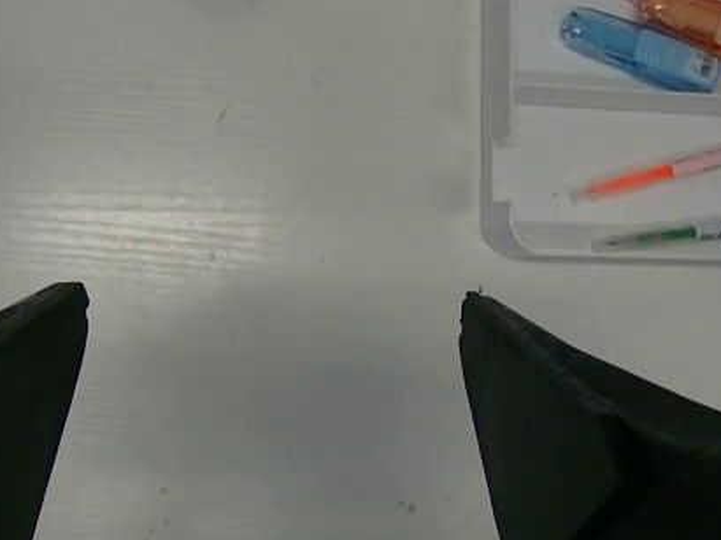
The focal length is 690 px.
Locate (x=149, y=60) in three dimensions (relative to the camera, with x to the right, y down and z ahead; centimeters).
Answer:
(-10.4, -10.3, 32.6)

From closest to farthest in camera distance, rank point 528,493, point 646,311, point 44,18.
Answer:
point 528,493
point 44,18
point 646,311

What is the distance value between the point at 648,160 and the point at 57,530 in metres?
0.348

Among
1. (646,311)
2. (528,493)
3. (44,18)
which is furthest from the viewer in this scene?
(646,311)

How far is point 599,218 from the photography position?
0.368 m

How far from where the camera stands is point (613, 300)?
371 millimetres

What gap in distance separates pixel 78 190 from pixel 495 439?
25.9 cm

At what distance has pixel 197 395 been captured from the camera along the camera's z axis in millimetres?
329

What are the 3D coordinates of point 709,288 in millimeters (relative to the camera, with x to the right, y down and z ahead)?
(184, 9, 382)

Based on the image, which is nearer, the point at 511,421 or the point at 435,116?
the point at 511,421

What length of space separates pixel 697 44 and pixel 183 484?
1.113 feet

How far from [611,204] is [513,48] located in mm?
99

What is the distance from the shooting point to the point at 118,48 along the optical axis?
32.3cm

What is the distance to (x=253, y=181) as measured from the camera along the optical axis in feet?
1.101

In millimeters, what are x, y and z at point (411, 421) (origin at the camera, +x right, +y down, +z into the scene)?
(24, 74, 349)

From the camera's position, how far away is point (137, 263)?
0.324 meters

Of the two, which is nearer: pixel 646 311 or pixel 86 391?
pixel 86 391

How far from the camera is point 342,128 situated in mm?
345

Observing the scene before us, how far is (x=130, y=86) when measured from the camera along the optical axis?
0.324m

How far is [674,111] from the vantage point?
0.377 metres

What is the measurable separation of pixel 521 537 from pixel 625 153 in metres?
0.301

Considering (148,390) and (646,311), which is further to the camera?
(646,311)

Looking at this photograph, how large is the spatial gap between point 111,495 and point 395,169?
0.686ft
